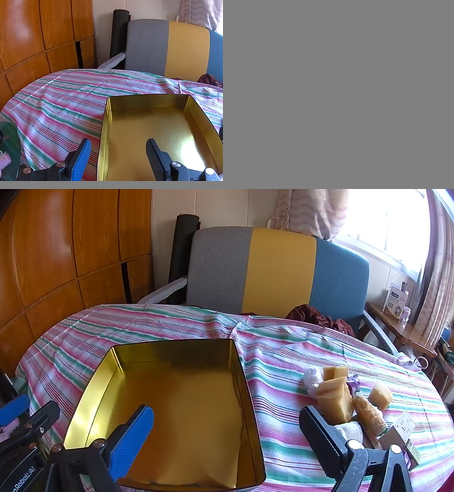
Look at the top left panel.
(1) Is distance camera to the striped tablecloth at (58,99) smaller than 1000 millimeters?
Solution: yep
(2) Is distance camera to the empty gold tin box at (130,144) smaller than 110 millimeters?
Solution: nope
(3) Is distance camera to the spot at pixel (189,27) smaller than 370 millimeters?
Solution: nope
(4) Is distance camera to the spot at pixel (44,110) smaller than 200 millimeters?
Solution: nope
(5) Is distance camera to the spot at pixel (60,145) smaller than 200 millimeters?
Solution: nope
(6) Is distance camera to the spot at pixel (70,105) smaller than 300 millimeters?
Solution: nope
